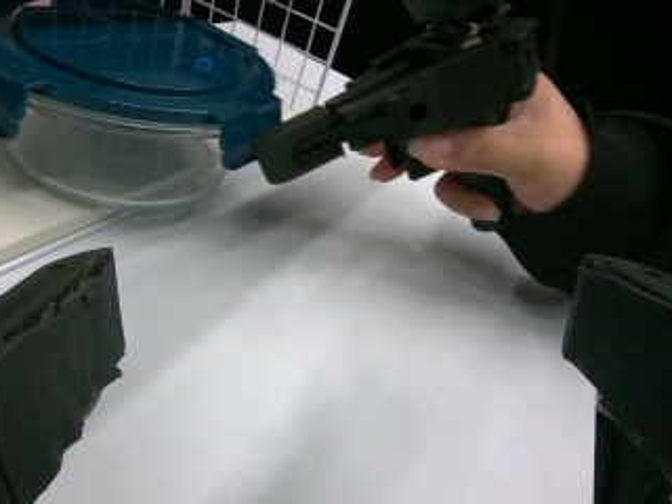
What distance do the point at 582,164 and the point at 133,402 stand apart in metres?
0.236

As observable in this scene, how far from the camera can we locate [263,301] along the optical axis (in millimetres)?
237

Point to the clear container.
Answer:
[108,158]

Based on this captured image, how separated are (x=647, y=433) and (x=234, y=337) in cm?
16.9

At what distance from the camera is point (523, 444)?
227mm

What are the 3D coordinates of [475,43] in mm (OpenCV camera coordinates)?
(62, -93, 208)

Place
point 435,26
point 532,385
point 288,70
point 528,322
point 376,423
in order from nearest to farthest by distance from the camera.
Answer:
point 376,423 < point 435,26 < point 532,385 < point 528,322 < point 288,70

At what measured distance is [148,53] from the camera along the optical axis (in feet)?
0.822

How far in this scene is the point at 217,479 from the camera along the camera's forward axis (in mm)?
162

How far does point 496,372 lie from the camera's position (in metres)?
0.259

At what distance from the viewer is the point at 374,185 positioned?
38.0cm

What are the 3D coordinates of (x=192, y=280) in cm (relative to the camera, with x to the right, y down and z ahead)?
(-7.5, 1.5, 23.1)

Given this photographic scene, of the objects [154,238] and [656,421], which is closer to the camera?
[656,421]

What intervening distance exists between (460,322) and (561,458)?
0.283 ft

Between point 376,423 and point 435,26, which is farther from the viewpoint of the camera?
point 435,26

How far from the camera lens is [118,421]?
16.4 centimetres

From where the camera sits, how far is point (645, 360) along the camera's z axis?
0.254 feet

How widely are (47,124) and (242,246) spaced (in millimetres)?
119
